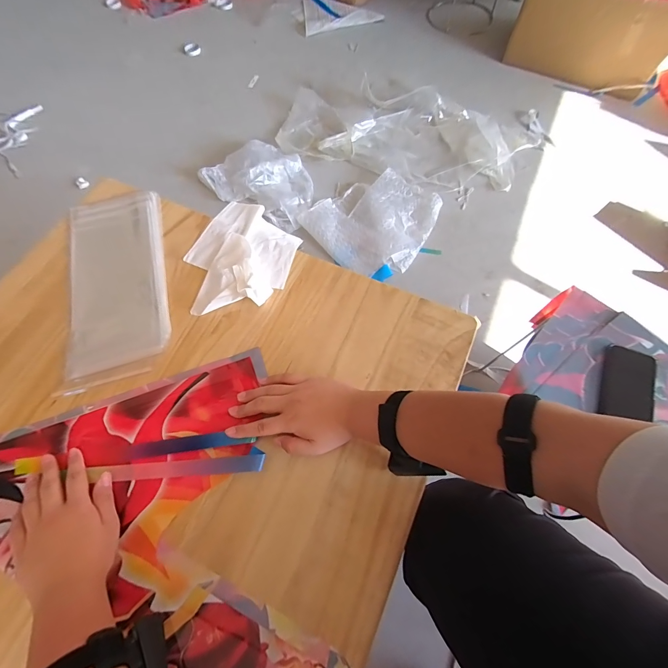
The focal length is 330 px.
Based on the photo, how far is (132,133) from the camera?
1.490m

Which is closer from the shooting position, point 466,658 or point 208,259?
point 466,658

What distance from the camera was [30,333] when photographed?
0.534 metres

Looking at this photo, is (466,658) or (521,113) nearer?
(466,658)

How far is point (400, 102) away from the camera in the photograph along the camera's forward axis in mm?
1346

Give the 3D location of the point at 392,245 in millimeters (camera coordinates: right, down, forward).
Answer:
(198, -299, 1123)

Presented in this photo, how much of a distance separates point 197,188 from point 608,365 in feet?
4.500

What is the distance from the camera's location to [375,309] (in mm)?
536

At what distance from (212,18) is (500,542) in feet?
7.783

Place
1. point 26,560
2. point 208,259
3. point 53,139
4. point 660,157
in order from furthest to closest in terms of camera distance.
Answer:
point 53,139
point 660,157
point 208,259
point 26,560

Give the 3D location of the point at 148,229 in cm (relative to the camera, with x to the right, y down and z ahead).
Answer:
(-33.2, -18.6, 59.4)

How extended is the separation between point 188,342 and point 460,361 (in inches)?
16.44

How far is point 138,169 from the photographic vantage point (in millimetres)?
1420

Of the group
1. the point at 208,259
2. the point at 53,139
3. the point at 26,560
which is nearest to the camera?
the point at 26,560

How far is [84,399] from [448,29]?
1.952 m

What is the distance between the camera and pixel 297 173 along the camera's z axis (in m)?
1.304

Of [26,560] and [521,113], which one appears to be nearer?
[26,560]

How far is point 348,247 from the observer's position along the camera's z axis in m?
1.181

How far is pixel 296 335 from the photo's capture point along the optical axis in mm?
521

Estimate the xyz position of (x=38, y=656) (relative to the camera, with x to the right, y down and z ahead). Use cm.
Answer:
(-26.4, 28.8, 29.7)

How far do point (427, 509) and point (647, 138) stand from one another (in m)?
1.532

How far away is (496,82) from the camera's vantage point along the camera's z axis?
1.263 m

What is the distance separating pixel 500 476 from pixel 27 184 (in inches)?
74.01
